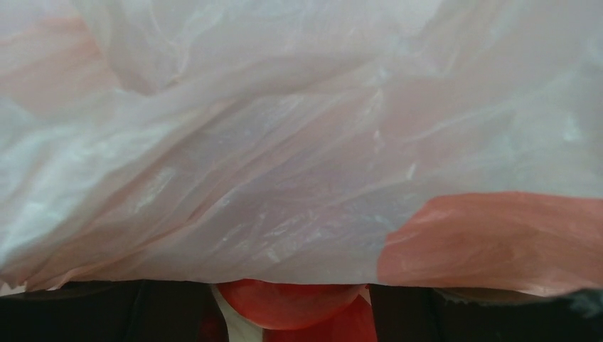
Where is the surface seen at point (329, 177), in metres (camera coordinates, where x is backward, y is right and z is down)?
(-0.070, 0.005, 0.001)

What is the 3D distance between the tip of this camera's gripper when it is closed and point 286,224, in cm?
7.9

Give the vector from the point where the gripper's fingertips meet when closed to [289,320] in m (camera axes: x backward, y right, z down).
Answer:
(0.071, 0.004, 0.013)

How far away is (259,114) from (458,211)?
0.050 m

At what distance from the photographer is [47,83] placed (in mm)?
68

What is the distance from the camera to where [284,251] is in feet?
0.232

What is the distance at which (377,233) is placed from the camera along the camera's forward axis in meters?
0.071

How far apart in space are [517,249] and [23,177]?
11.4 cm

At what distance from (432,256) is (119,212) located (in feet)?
0.236

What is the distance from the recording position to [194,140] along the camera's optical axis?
6.6cm

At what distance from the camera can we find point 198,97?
0.218ft

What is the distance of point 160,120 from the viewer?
65mm

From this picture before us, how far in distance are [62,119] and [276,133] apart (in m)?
0.048

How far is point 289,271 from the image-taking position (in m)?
0.073

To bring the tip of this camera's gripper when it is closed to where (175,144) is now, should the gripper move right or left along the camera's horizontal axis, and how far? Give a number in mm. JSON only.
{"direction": "left", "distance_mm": 20}

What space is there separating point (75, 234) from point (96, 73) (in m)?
0.037

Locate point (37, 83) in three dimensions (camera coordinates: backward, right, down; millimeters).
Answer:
(-67, -60, -20)

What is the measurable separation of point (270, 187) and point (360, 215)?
0.85 inches

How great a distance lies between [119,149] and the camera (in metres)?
0.065

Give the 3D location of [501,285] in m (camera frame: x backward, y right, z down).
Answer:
(-0.075, 0.049, 0.028)

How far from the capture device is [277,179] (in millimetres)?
68
